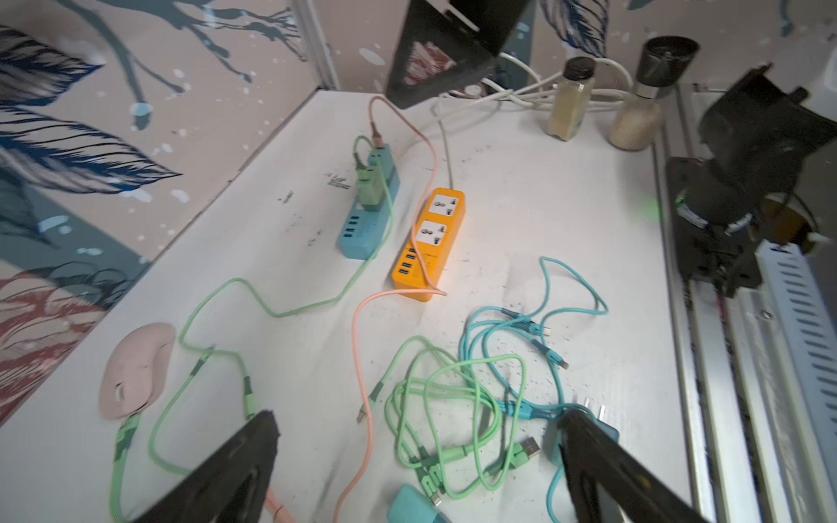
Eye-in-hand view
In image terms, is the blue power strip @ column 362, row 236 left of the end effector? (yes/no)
yes
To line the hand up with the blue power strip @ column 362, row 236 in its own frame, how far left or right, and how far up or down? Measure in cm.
Shift 7.4 cm to the left and 7.1 cm down.
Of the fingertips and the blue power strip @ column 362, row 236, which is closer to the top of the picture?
The blue power strip @ column 362, row 236 is closer to the top edge than the fingertips.
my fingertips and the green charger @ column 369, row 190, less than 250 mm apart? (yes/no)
no
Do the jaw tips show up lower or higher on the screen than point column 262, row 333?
The jaw tips are lower in the 2D image.
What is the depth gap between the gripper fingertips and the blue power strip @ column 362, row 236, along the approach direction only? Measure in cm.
It's 30.7 cm.
